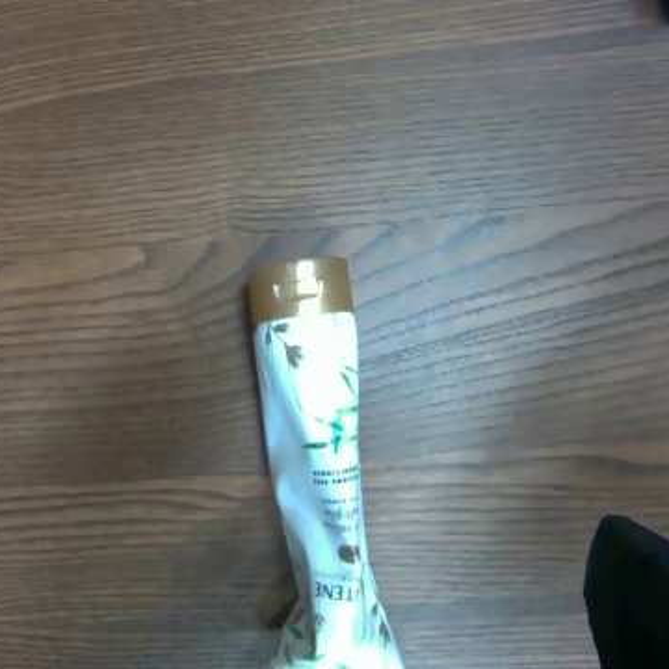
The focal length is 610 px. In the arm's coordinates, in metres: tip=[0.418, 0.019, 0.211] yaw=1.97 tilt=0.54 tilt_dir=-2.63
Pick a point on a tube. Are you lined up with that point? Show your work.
Tube: at (316, 463)
Going straight down, the gripper lands at: (282, 444)
Gap right in the picture: about 0.016 m
Gap up in the picture: about -0.007 m
Picture right, in the arm's axes = (cos(yaw), sin(yaw)) = (cos(1.97), sin(1.97)) = (-0.389, 0.921)
Picture up, in the arm's axes = (-sin(yaw), cos(yaw)) = (-0.921, -0.389)
Move = gap right * picture right + gap up * picture up = 0.016 * (-0.389, 0.921) + (-0.007) * (-0.921, -0.389) = (0.000, 0.017) m
Goal = tip + move = (0.418, 0.019) + (0.000, 0.017) = (0.418, 0.036) m
Distance to move = sqrt(0.000^2 + 0.017^2) = 0.017 m
Lined up (within 0.02 m)? 0.017 < 0.02, so yes
